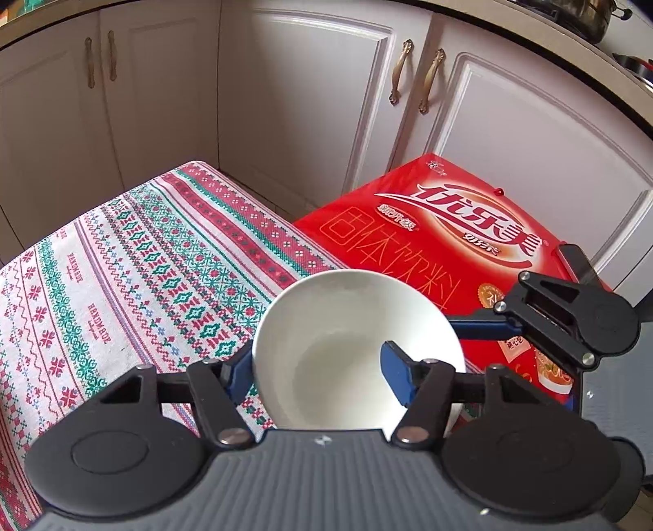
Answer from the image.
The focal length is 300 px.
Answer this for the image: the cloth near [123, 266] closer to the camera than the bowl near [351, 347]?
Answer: no
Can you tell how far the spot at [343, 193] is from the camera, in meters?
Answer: about 0.755 meters
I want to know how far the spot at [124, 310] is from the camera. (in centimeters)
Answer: about 19.0 centimeters
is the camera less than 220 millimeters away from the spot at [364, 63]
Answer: no
